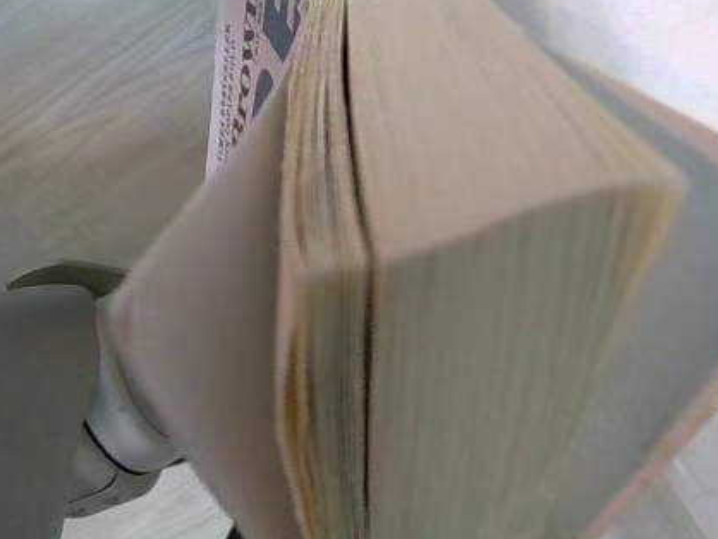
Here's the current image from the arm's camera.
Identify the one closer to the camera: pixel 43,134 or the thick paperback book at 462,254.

The thick paperback book at 462,254.

